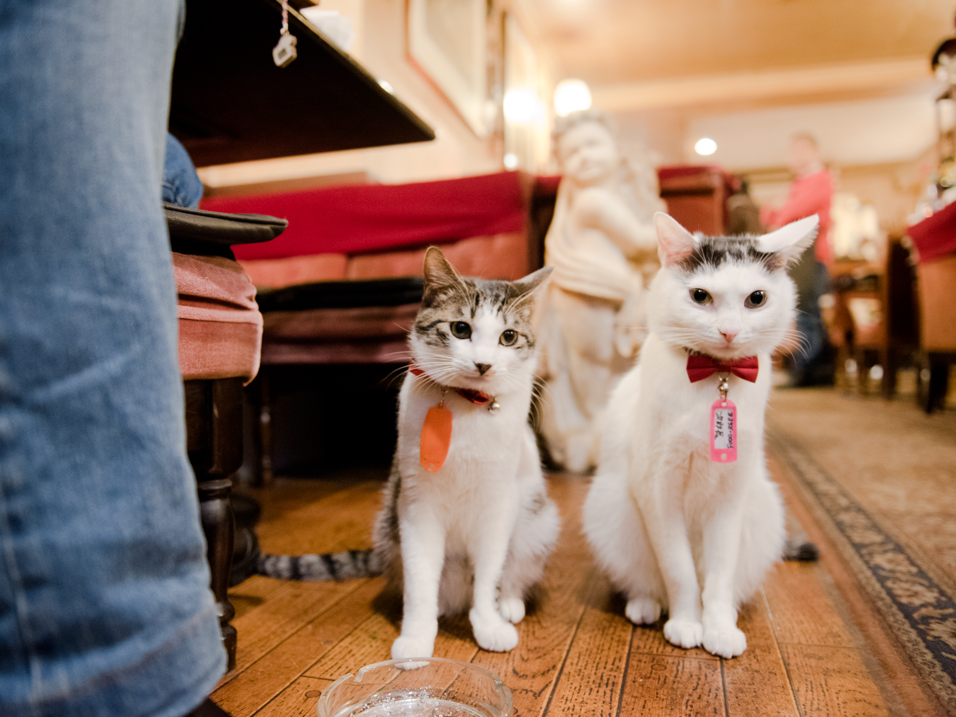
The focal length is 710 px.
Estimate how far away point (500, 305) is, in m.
0.660
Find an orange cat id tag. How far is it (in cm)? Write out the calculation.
Position in the image: (435, 438)
Edges: (430, 472), (442, 400)
Apparent span = √((442 - 430)² + (472 - 400)²) = 73 px
Real span ≈ 6.6 cm
Depth = focal length × real span / apparent span = 710 × 6.6 / 73 = 64.2 cm
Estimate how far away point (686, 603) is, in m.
0.690
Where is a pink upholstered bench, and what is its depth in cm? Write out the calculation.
Position in the image: (215, 369)
Edges: (211, 212), (230, 667)
Apparent span = √((230 - 211)² + (667 - 212)²) = 455 px
Real span ≈ 39.3 cm
Depth = focal length × real span / apparent span = 710 × 39.3 / 455 = 61.3 cm
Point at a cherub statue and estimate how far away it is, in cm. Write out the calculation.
Position in the image: (592, 282)
Edges: (575, 471), (607, 118)
Apparent span = √((607 - 575)² + (471 - 118)²) = 354 px
Real span ≈ 70.8 cm
Depth = focal length × real span / apparent span = 710 × 70.8 / 354 = 142.0 cm
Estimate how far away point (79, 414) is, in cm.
37.5
